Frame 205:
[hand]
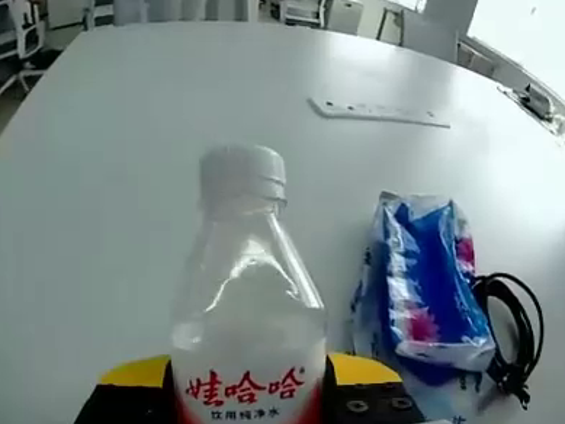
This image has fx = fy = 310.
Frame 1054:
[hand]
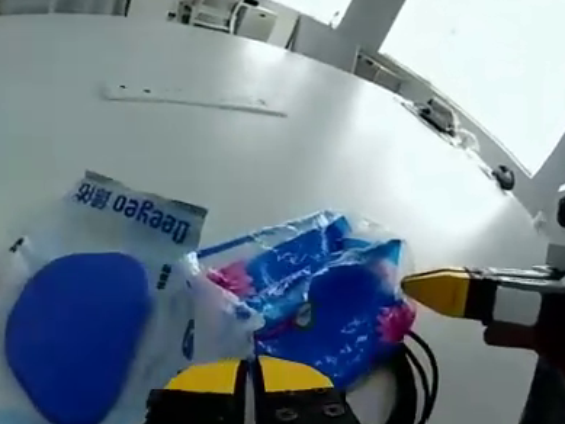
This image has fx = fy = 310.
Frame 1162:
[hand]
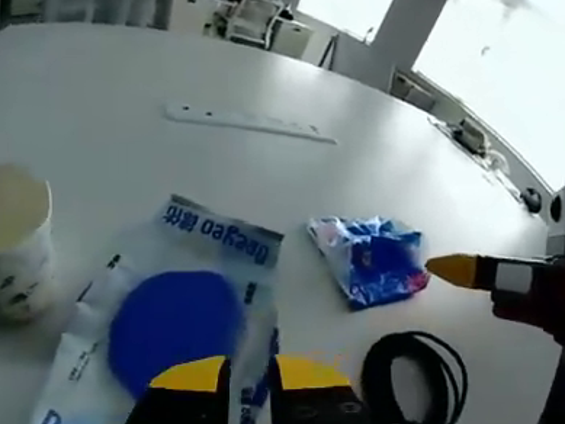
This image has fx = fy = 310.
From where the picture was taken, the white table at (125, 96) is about 37.1 centimeters away.
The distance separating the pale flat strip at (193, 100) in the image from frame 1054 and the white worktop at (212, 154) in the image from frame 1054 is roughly 12.7 centimeters.
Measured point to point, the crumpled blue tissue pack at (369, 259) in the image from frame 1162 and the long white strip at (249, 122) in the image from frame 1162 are 26.7 centimeters apart.
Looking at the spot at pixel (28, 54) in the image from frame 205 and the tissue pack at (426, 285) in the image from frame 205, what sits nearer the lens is the tissue pack at (426, 285) in the image from frame 205.
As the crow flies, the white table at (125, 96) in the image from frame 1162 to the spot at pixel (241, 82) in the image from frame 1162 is 27.0 centimeters.
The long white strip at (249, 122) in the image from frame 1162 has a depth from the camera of 44.1 centimeters.
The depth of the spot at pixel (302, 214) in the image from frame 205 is 26.5 centimeters.
